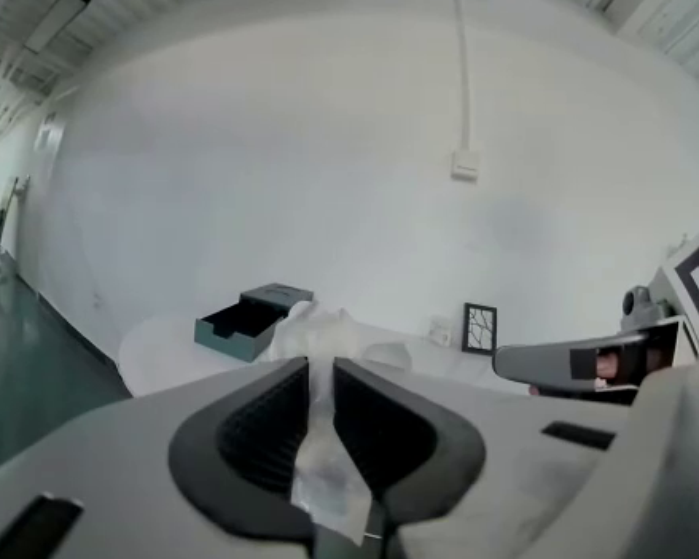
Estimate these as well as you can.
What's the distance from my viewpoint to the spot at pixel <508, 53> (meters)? Approx. 0.63 m.
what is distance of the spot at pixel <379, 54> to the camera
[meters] Approx. 0.69 m.
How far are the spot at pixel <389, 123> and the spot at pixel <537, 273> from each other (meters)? Approx. 0.72 m.
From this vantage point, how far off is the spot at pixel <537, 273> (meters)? Approx. 0.72 m.
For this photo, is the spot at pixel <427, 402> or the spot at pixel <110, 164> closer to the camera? The spot at pixel <427, 402>.
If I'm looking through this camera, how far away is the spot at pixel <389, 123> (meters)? Approx. 0.72 m.
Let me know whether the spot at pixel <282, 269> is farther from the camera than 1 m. No.
